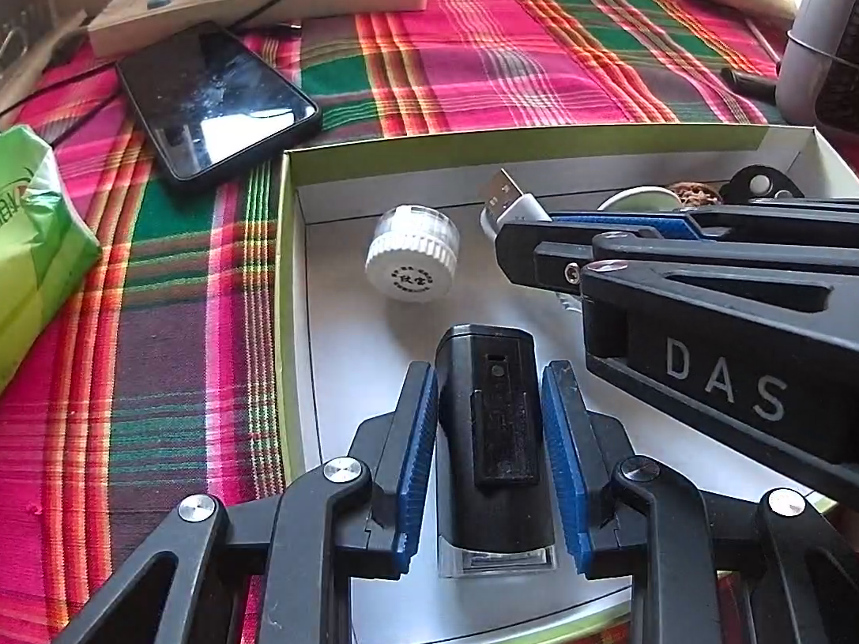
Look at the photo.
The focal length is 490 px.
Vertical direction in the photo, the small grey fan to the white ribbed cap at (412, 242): down.
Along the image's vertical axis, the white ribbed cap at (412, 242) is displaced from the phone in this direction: down.
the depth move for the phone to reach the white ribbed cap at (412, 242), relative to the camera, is closer
